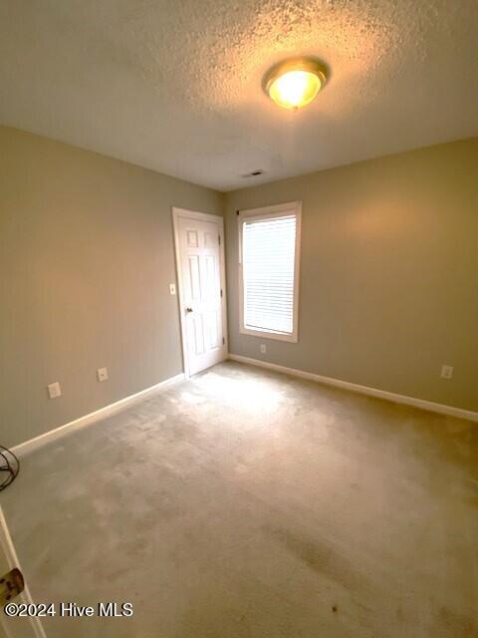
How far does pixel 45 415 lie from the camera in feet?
7.22

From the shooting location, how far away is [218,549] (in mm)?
1390

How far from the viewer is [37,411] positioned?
84.7 inches

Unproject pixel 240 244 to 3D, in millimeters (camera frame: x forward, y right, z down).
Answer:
(3584, 20, -1011)

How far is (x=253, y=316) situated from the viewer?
3750 millimetres

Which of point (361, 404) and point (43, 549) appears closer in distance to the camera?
point (43, 549)

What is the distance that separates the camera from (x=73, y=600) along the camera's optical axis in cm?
120

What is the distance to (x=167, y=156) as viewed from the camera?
2396mm

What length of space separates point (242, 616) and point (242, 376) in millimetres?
2403

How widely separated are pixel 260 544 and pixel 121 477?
1.06 meters

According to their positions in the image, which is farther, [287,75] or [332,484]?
[332,484]

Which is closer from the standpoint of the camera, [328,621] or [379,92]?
[328,621]

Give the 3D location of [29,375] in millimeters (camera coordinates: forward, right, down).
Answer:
(2082, -1659, 445)

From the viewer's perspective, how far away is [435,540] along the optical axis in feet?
4.65

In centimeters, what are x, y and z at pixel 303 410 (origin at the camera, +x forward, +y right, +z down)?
(265, 65, 92)

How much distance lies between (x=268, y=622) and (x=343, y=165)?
3.40 meters

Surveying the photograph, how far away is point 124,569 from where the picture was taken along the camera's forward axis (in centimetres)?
131

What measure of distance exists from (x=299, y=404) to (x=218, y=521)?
57.7 inches

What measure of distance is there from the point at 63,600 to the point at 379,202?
353 centimetres

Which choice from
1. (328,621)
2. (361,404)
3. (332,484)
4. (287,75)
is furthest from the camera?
(361,404)

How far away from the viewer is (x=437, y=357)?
2510mm

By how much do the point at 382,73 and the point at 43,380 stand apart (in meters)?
3.09

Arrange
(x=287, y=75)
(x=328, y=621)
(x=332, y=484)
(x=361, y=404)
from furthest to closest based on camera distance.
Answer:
(x=361, y=404)
(x=332, y=484)
(x=287, y=75)
(x=328, y=621)
